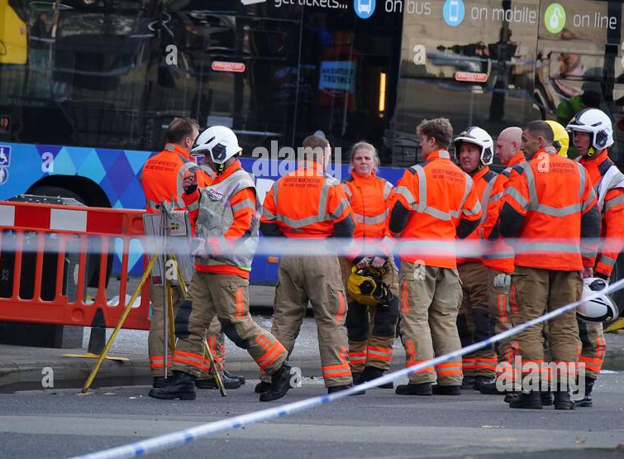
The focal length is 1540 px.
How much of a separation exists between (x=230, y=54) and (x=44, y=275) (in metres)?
4.75

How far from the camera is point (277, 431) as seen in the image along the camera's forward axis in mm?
9499

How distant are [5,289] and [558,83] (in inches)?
293

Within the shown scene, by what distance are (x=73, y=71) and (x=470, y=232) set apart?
5680mm

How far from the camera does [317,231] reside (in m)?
11.2

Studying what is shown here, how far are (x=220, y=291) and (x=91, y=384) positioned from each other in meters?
1.66

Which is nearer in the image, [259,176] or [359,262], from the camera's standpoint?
[359,262]

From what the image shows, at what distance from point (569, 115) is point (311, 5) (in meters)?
3.25

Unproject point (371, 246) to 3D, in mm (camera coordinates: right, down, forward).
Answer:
(451, 131, 11712)

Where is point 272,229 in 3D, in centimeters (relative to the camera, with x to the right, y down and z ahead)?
(-29, 0, 1146)

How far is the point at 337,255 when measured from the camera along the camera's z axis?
11375mm

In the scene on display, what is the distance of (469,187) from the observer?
12.0 meters

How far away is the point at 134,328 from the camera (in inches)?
487

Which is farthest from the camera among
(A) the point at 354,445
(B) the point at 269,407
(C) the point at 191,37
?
(C) the point at 191,37

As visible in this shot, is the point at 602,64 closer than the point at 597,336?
No

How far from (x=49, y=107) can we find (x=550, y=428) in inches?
314

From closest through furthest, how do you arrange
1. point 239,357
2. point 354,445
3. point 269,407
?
point 354,445 → point 269,407 → point 239,357

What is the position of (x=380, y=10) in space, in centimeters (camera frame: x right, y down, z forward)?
(76, -243, 1706)

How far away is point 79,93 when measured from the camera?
16.4 meters

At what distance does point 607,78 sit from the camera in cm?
1782

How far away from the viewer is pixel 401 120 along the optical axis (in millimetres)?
17179

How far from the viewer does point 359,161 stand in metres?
12.0

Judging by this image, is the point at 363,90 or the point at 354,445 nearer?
the point at 354,445
